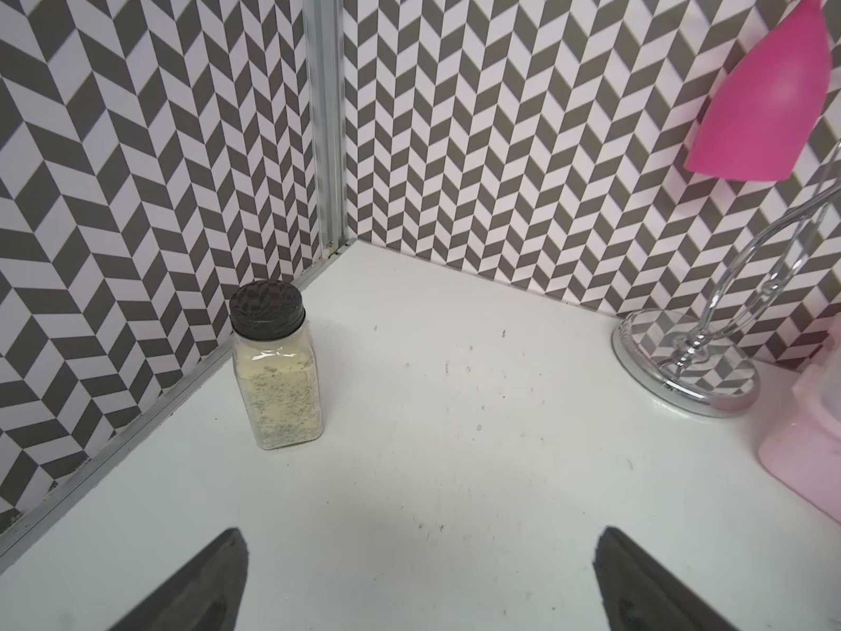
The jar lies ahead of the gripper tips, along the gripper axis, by 14 cm.
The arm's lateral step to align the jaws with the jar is 8 cm to the left.
